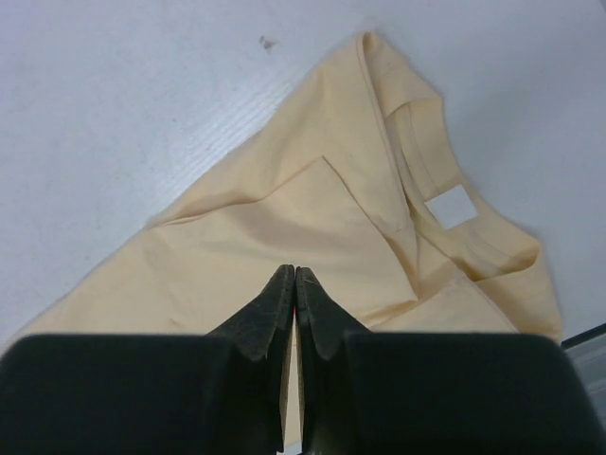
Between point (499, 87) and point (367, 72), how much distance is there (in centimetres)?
8.9

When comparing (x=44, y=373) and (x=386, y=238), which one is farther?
(x=386, y=238)

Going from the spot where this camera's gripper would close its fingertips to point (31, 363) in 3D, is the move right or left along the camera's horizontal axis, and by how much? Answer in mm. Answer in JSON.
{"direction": "left", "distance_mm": 20}

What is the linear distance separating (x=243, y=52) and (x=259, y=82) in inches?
0.91

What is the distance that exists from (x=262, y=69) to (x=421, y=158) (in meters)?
0.129

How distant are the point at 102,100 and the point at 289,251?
0.186m

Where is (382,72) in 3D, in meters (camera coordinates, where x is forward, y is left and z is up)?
(0.253, -0.055, 0.105)

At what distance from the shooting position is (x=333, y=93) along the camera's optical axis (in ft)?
0.855

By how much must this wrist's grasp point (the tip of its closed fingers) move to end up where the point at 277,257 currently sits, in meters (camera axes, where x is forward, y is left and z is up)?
(0.152, 0.016, -0.006)

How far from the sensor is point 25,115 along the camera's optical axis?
0.297m

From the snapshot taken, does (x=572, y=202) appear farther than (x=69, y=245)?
No

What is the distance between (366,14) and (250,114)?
10.4 centimetres

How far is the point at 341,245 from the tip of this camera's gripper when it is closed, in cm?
14.3

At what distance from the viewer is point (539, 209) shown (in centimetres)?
26.7

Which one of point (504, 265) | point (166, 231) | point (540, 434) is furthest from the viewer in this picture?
point (166, 231)

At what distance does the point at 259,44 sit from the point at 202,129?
0.075 m

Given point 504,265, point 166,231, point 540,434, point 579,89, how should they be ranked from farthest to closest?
point 166,231
point 504,265
point 579,89
point 540,434

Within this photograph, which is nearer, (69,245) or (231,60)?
(231,60)

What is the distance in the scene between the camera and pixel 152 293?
1.082 feet

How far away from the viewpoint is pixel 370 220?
0.280 meters

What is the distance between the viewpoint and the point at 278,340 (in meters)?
0.084

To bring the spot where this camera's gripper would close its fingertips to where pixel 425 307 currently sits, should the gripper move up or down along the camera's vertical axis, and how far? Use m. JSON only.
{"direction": "down", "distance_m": 0.043}

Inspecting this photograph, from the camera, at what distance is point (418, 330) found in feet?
0.948

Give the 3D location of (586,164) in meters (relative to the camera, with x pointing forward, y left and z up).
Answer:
(0.254, -0.197, 0.043)

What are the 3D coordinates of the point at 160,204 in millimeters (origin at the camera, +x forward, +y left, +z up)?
(305, 115, 18)

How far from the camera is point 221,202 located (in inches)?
11.68

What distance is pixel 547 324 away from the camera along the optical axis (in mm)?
279
